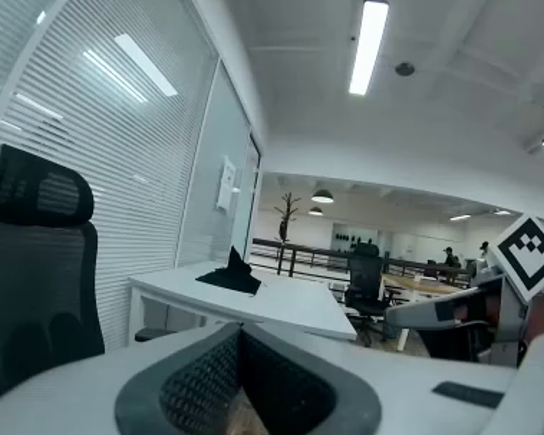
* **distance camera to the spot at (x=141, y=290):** 873 millimetres
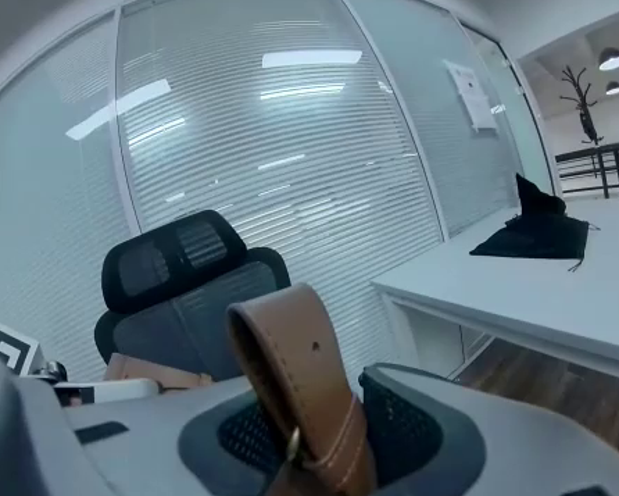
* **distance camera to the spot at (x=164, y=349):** 454 millimetres
